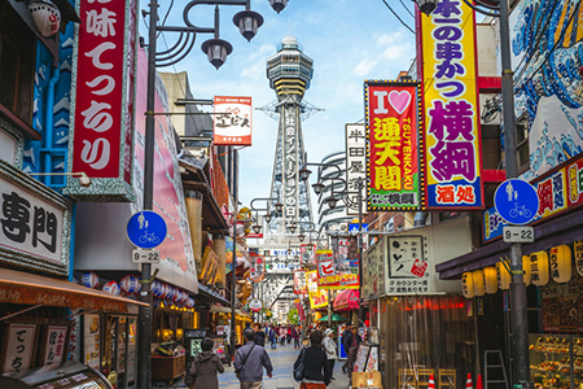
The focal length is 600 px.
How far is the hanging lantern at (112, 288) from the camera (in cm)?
1183.6
